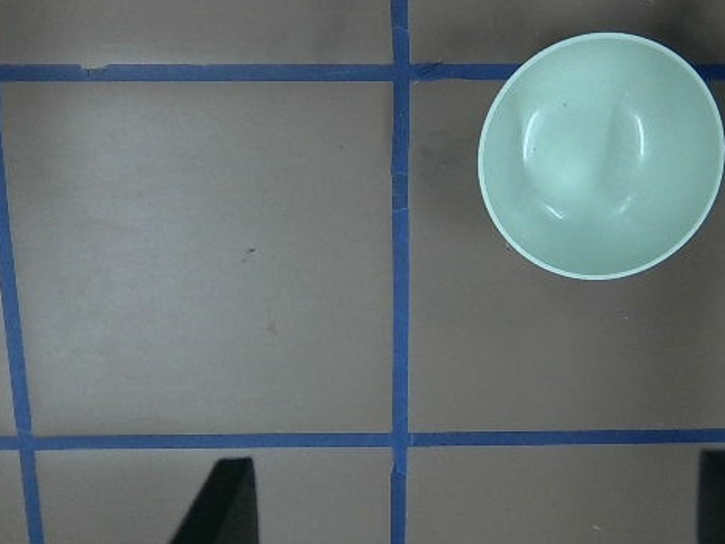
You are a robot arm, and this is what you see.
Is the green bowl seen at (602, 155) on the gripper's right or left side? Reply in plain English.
The green bowl seen at (602, 155) lies to the gripper's right.

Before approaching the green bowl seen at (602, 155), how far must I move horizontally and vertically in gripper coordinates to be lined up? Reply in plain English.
The alignment correction needed for the green bowl seen at (602, 155) in the gripper's frame is 99mm to the right and 58mm up.

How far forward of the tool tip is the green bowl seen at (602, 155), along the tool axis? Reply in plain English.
Moving straight along its axis, the tool tip reaches the level of the green bowl seen at (602, 155) after 293mm.

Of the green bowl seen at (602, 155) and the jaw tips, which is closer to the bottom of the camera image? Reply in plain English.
The jaw tips are closer to the bottom edge than the green bowl seen at (602, 155).

